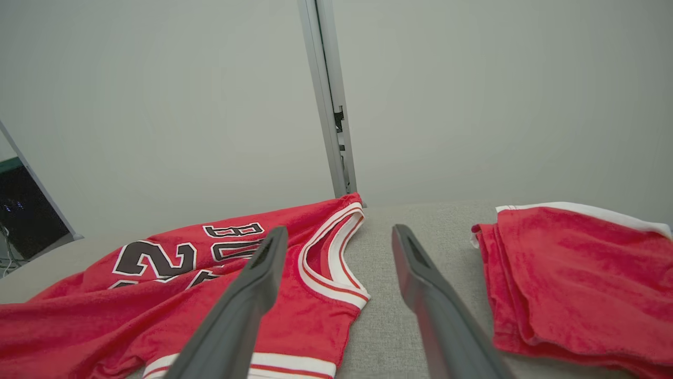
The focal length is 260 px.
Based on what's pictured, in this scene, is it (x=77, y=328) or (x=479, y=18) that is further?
(x=479, y=18)

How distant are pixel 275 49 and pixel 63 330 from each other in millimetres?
612

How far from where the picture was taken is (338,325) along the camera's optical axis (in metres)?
0.213

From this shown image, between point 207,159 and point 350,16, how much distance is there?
20.17 inches

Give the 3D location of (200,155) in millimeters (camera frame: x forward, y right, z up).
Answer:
(730, -384, 152)

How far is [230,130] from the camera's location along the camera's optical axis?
2.256ft

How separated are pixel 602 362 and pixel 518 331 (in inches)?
1.81

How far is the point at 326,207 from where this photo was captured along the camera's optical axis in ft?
1.121

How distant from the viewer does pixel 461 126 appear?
2.055 feet

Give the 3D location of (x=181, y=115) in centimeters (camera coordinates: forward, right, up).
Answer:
(68.2, -41.0, 24.9)

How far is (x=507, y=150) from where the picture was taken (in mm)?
638

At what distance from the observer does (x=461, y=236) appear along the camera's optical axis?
317mm

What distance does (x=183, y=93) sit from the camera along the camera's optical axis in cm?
65.6

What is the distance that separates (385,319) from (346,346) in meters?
0.044

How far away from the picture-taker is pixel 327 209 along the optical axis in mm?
342

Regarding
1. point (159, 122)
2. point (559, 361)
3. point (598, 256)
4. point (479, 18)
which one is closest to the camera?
point (559, 361)

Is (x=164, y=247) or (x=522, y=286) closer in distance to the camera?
(x=522, y=286)
